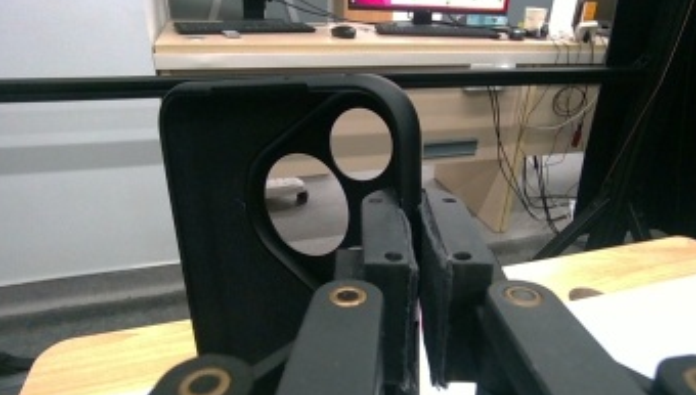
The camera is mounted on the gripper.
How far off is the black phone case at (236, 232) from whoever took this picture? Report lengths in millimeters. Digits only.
160

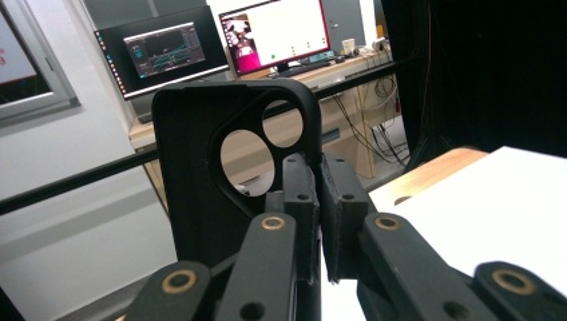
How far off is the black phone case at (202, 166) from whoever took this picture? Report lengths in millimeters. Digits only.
155

